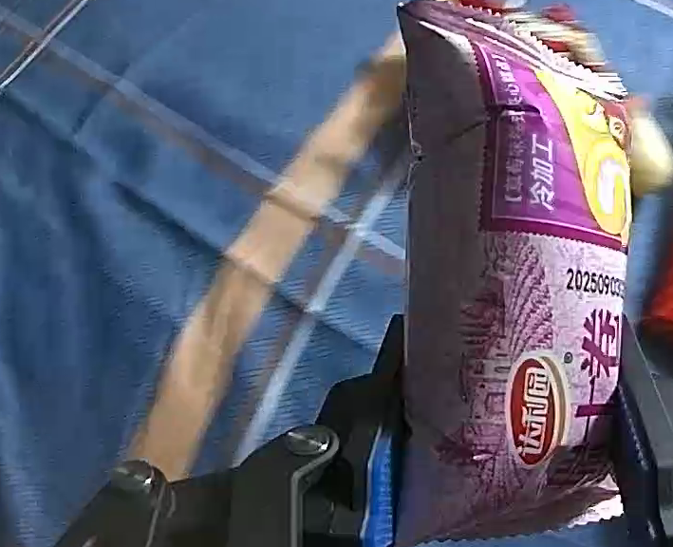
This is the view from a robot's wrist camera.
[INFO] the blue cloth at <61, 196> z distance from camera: 27 centimeters
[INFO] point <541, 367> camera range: 9 centimeters
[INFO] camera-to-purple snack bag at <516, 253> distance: 9 centimeters
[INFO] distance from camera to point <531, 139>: 9 centimeters
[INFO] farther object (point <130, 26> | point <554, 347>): Point <130, 26>
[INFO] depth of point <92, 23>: 32 centimeters
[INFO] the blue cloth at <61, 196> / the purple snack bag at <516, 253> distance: 25 centimeters
